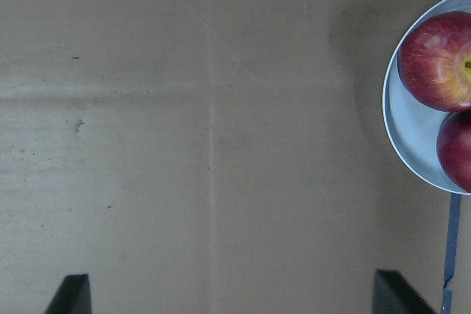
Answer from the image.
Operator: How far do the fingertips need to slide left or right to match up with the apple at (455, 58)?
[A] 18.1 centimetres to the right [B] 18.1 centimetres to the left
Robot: A
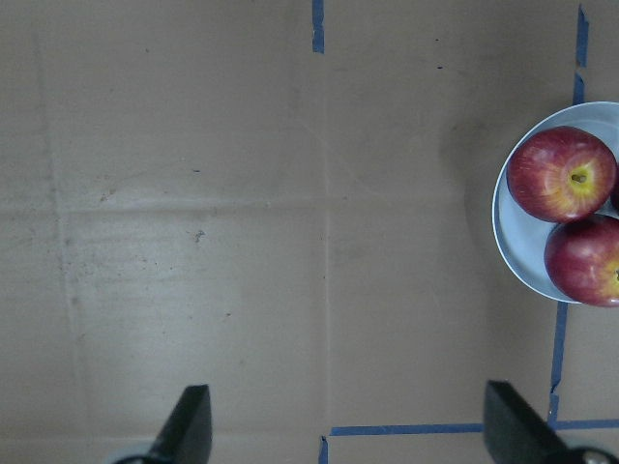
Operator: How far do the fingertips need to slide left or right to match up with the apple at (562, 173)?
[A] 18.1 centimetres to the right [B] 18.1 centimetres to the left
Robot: A
